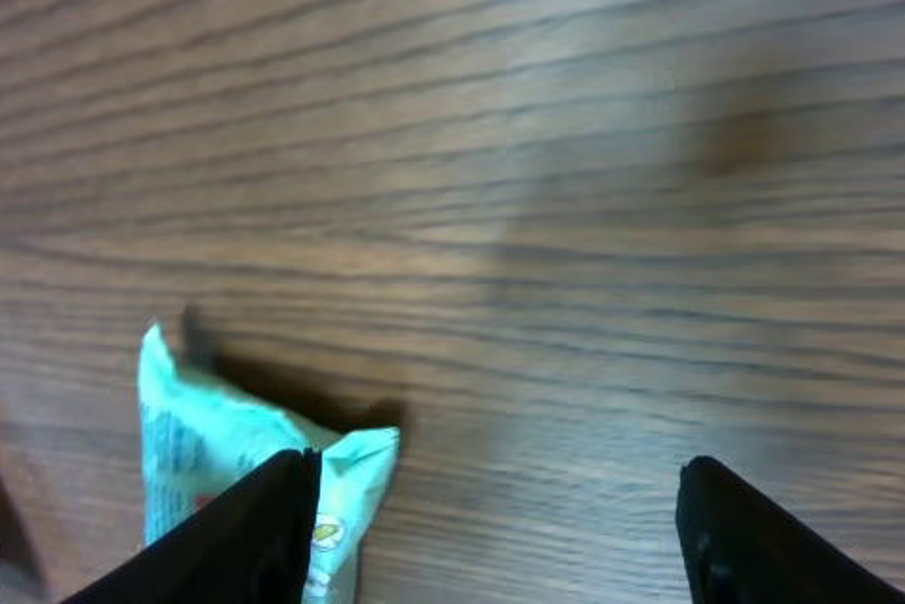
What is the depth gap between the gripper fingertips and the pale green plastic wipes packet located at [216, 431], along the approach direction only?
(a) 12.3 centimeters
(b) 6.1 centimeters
(b)
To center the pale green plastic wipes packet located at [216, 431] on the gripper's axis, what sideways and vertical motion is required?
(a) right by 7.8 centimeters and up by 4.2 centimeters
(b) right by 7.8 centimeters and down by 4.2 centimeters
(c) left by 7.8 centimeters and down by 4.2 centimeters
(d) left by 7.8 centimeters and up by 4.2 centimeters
(c)
